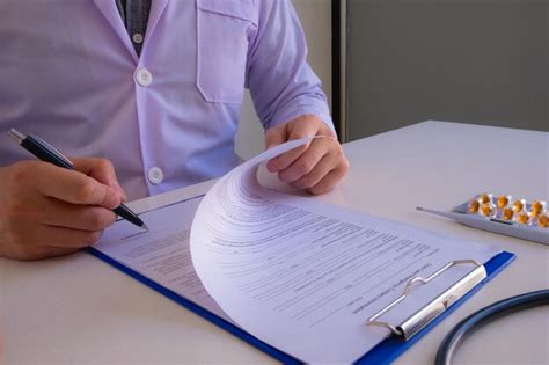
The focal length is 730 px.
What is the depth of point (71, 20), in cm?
81.1
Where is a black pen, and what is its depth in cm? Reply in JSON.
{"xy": [66, 163], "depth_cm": 62.7}
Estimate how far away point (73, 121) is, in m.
0.845
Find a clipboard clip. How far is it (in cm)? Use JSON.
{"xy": [432, 305], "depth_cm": 50.9}
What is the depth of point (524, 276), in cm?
56.1
